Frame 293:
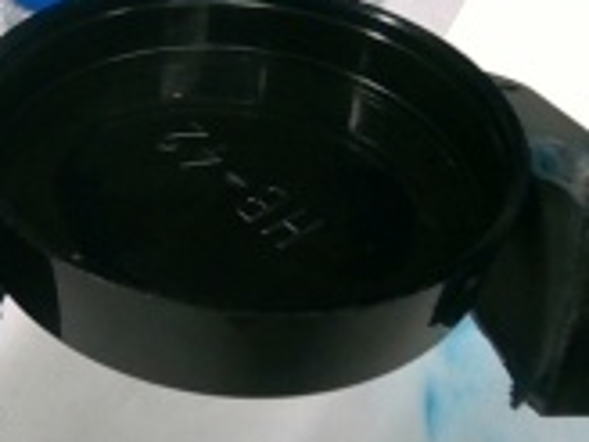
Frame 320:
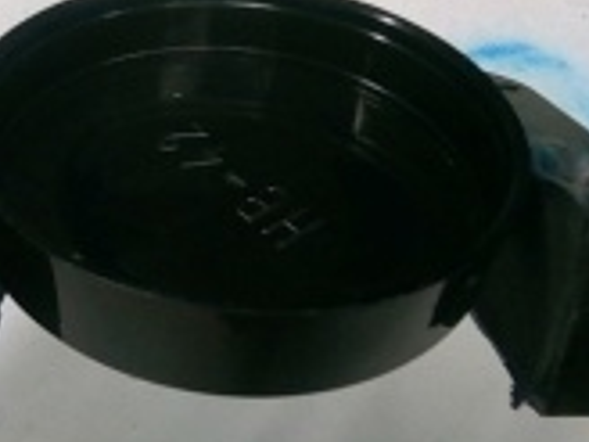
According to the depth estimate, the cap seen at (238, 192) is 8.9 cm from the camera.
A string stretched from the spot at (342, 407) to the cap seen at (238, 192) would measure 7.2 cm.
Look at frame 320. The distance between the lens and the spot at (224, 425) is 14.7 cm.
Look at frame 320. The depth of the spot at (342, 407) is 14.8 cm.
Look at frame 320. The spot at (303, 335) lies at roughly 6.6 cm from the camera.
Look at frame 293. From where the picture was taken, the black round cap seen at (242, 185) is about 8.9 cm away.
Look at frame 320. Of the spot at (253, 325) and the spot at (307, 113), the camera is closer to the spot at (253, 325).
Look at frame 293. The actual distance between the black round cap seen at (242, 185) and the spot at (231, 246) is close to 0.7 cm.
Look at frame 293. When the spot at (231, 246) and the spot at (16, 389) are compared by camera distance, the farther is the spot at (16, 389).
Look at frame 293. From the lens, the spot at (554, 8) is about 21.0 cm away.
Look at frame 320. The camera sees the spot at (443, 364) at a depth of 15.2 cm.
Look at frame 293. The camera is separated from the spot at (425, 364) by 16.6 cm.
